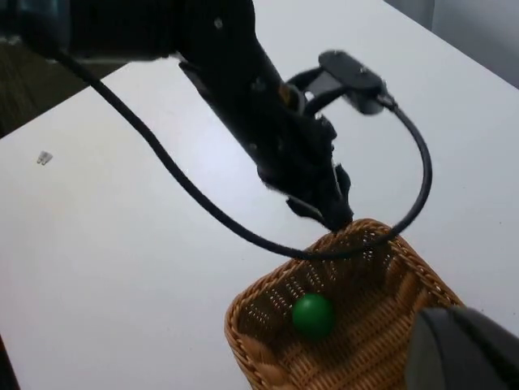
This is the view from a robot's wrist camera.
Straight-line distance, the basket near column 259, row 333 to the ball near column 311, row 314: 56 mm.
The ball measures 44 mm across.
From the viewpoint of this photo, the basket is 505 mm away.
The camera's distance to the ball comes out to 500 mm.
